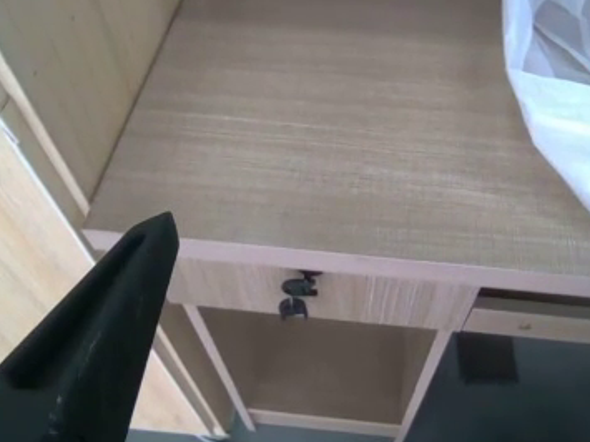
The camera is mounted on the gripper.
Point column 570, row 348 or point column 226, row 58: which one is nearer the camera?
point column 226, row 58
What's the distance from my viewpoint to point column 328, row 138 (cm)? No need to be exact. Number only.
47
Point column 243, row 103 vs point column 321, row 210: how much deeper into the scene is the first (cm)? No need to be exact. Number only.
7
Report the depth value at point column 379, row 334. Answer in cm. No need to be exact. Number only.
99
